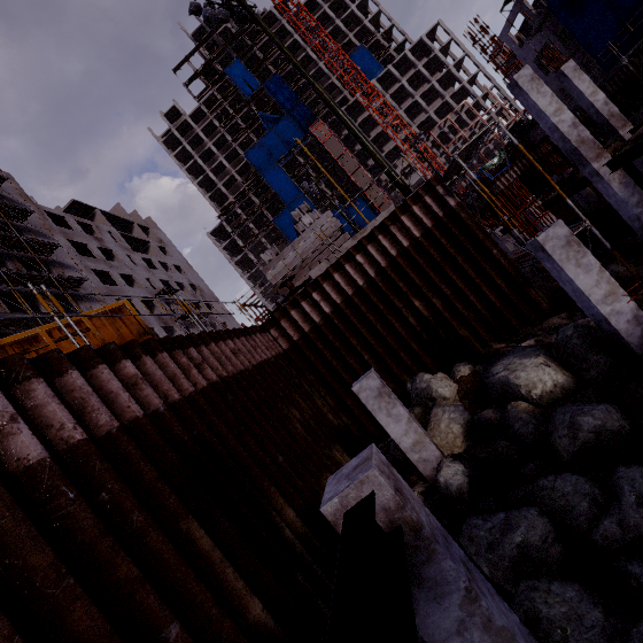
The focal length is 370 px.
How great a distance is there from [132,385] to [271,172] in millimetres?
73348

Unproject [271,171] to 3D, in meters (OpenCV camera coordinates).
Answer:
(-9.58, -29.13, 72.05)

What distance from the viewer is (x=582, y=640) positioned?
4007 millimetres

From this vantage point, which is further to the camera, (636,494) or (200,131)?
(200,131)

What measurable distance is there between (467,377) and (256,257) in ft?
237

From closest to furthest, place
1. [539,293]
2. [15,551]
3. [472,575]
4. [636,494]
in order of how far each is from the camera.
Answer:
[15,551] < [472,575] < [636,494] < [539,293]

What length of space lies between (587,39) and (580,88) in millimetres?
20966

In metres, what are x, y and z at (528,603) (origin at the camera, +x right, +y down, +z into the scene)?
(2.57, 3.48, 4.44)

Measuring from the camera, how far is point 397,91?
235 ft

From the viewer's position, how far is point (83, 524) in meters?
3.47

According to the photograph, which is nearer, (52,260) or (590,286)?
(590,286)

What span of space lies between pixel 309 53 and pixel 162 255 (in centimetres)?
5333

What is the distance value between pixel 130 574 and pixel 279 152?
268ft

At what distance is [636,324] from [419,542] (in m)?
7.22

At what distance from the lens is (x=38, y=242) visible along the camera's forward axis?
31797mm

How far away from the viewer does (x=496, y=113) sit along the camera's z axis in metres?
69.3

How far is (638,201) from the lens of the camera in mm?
11682

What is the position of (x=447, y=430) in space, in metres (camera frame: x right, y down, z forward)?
(2.96, 2.55, 8.52)

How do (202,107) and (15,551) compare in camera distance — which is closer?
(15,551)

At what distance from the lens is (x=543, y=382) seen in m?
8.15

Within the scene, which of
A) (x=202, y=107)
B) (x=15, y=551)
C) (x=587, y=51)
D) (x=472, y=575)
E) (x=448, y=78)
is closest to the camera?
(x=15, y=551)

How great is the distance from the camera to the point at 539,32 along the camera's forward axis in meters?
35.0

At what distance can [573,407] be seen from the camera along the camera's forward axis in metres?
6.90
